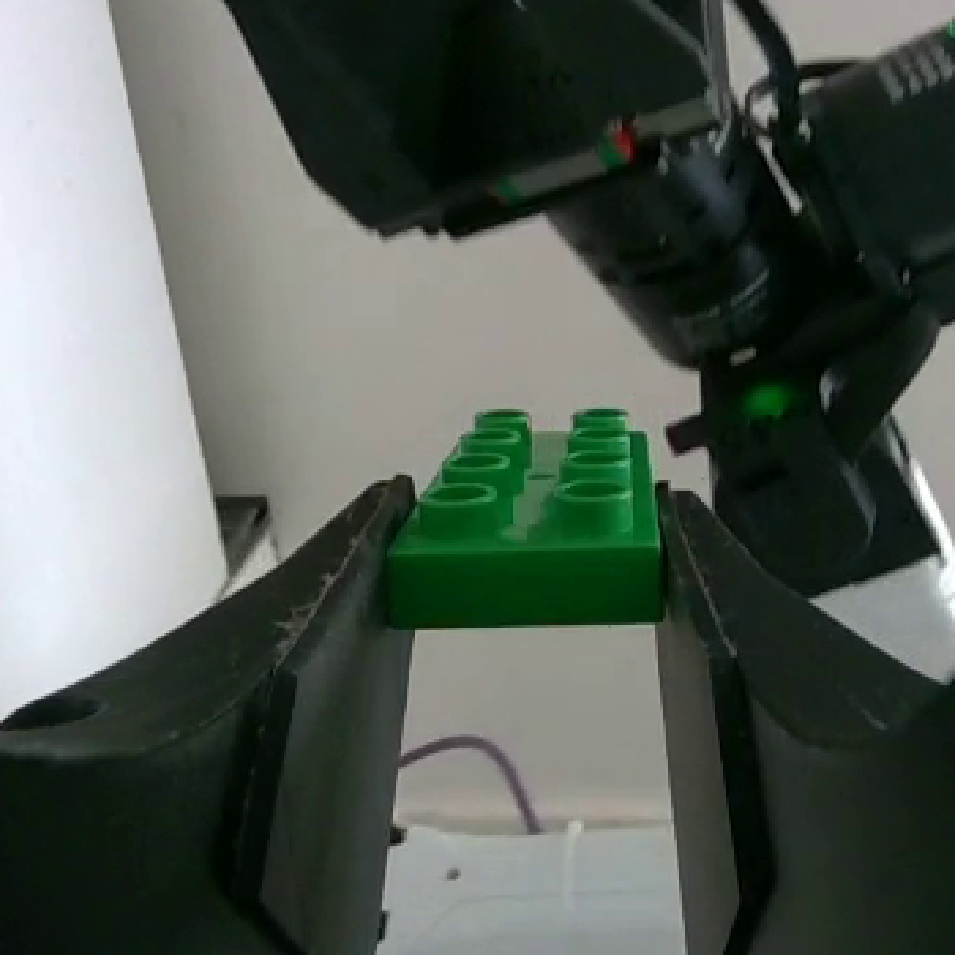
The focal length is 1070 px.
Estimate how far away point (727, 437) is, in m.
0.302
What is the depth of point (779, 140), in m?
0.284
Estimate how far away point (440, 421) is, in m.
0.742
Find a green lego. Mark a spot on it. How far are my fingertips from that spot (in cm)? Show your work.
Where the fingertips would meet: at (532, 505), depth ≈ 14.9 cm
Green lego: at (530, 533), depth ≈ 12.9 cm
Forward = object depth - fingertip depth = 12.9 - 14.9 = -2.0 cm
Right of the fingertips ≈ 0.1 cm
Down from the fingertips ≈ 0.1 cm
Total distance = sqrt(forward^2 + right^2 + down^2) = sqrt((-2.0)^2 + 0.1^2 + 0.1^2) = 2.0 cm
